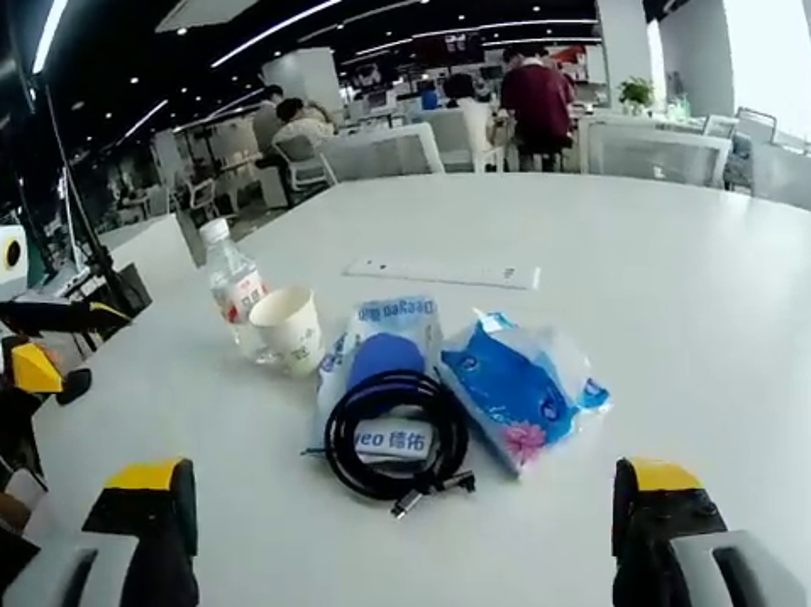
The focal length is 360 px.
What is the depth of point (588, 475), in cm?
23.6
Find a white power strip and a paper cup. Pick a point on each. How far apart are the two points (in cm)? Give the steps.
White power strip: at (522, 278), depth ≈ 49.6 cm
Paper cup: at (288, 332), depth ≈ 36.6 cm
Offset in the image plane ≈ 30.5 cm
Depth offset = 49.6 - 36.6 = 13.0 cm
Straight-line distance = √(offset in the image plane² + depth offset²) = √(30.5² + 13.0²) = 33.2 cm
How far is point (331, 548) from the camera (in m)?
0.229
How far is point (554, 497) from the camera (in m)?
0.230
